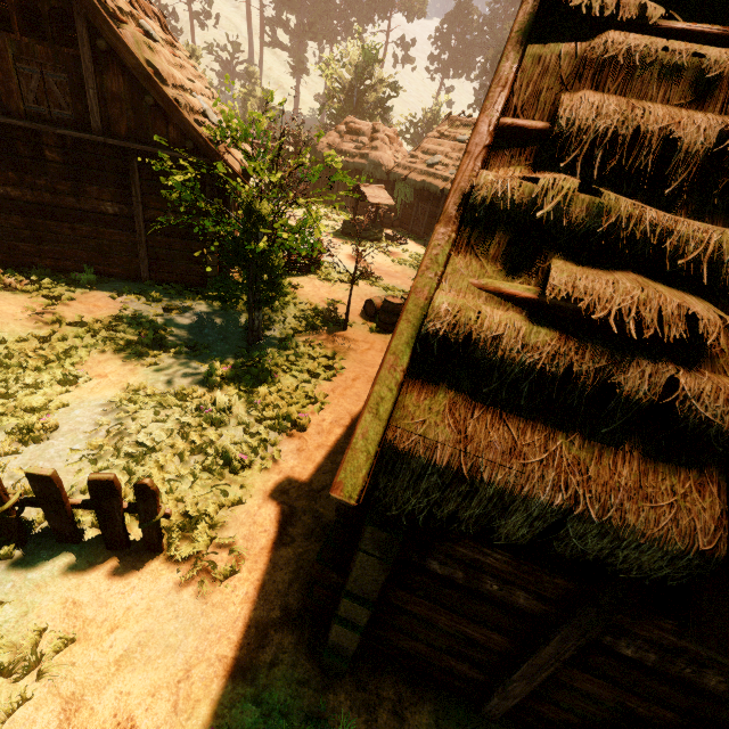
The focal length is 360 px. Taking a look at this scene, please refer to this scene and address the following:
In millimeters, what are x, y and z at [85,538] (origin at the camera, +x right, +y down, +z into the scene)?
(-3585, 2236, 4691)

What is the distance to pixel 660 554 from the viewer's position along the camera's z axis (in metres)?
2.01

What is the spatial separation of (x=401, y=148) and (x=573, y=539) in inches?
1348

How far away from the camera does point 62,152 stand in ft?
30.2

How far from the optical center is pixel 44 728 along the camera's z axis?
129 inches

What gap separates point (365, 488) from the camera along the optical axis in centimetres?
211

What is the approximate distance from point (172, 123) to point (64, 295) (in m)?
5.27

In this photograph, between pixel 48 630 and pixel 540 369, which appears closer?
pixel 540 369

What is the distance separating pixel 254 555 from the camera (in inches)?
195

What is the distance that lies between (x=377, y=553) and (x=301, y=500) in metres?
3.15

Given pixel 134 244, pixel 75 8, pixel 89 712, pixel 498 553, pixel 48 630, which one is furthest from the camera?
pixel 134 244

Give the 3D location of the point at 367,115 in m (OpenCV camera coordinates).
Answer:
(0.30, -26.48, 38.78)

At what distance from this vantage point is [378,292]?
14.7 metres

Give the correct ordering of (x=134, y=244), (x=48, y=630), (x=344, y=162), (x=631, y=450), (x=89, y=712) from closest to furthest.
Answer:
(x=631, y=450) < (x=89, y=712) < (x=48, y=630) < (x=134, y=244) < (x=344, y=162)

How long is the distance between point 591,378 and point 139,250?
478 inches

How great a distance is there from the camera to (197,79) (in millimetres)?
15180

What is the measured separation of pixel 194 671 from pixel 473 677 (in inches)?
115

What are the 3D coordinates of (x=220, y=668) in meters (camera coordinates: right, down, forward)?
(-1.53, 3.23, 3.88)

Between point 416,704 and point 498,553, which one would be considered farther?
point 416,704

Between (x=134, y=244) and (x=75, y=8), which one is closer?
(x=75, y=8)

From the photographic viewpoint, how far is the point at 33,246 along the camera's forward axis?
33.4 feet

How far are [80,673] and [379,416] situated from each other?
427 centimetres

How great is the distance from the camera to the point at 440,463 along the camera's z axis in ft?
7.29
